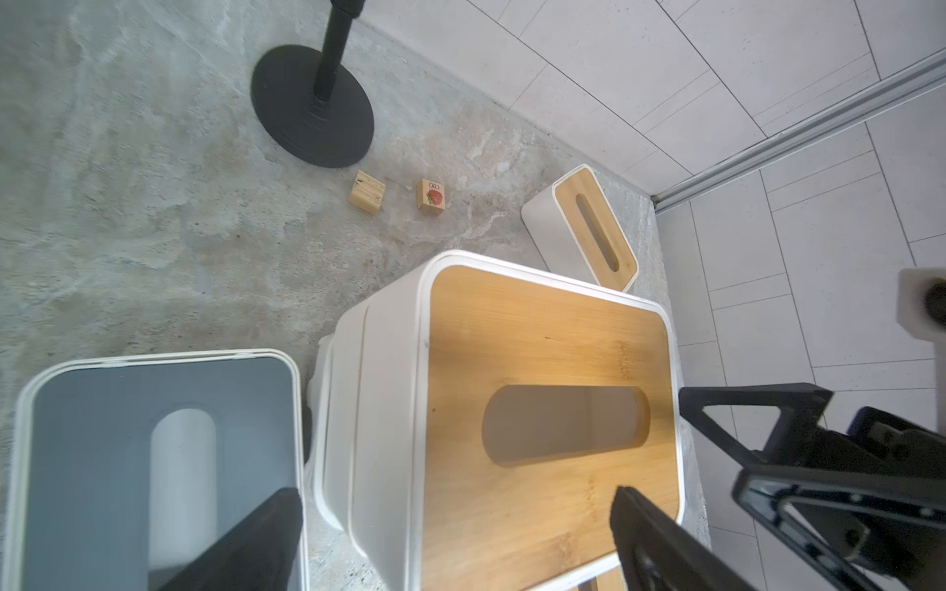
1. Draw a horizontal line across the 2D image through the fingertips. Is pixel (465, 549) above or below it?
below
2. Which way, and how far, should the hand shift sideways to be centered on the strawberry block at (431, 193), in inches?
1.2 to the left
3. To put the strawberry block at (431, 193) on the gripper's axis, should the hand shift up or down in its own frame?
up
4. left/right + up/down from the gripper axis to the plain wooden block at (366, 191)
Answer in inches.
3.6 to the left and 1.5 up
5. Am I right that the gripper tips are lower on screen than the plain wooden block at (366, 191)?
yes
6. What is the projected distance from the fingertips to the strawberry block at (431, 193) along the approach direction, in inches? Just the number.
12.8
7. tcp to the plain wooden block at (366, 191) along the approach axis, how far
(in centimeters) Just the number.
27.9
